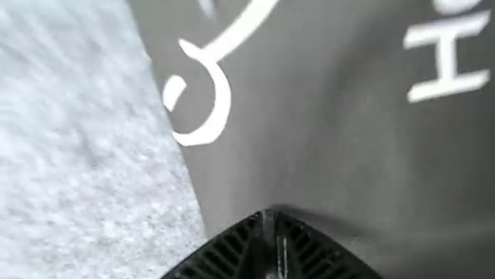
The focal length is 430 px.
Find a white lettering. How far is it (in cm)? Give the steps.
Position in the image: (441, 33)
Edges: (442, 21), (456, 93)
Span in pixels = √((456 - 442)² + (93 - 21)²) = 73 px
Real span ≈ 2.0 cm
Depth = focal length × real span / span in pixels = 430 × 2.0 / 73 = 11.8 cm
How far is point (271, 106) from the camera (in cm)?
12.2
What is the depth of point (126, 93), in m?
0.128
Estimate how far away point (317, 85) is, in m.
0.118
